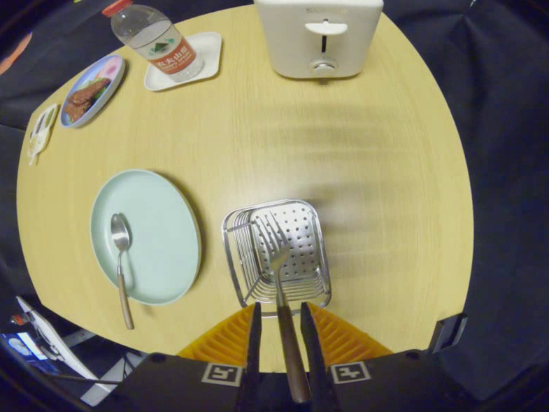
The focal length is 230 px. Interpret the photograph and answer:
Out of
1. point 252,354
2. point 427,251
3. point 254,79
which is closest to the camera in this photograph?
point 252,354

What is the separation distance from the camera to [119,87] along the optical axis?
29.9 cm

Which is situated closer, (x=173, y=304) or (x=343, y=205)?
(x=343, y=205)

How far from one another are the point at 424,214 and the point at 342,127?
0.164 m

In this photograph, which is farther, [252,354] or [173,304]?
[173,304]

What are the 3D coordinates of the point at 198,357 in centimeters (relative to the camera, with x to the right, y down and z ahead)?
(-3.4, 7.5, 7.1)

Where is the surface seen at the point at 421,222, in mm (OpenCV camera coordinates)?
(185, 24, 240)

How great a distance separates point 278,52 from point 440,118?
9.87 inches

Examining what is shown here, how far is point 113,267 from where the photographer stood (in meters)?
0.273

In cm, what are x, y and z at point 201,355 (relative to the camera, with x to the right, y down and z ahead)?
(-3.3, 7.5, 7.3)

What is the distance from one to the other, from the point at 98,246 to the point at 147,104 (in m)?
0.272

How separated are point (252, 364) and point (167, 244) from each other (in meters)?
0.243

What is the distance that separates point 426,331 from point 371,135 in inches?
13.45

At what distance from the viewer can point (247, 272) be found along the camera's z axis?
9.99 inches

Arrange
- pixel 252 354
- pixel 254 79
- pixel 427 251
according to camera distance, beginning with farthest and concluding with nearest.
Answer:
pixel 254 79, pixel 427 251, pixel 252 354

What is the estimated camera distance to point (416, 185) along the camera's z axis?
24.3 centimetres

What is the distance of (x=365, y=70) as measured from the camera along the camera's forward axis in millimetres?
254

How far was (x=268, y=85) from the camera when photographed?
26.9cm

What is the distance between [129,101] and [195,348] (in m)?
0.423

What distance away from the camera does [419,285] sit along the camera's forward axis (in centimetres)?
23.6

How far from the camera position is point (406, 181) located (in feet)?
0.803

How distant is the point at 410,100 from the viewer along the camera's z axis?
24.6 cm

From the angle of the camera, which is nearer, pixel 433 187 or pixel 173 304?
pixel 433 187
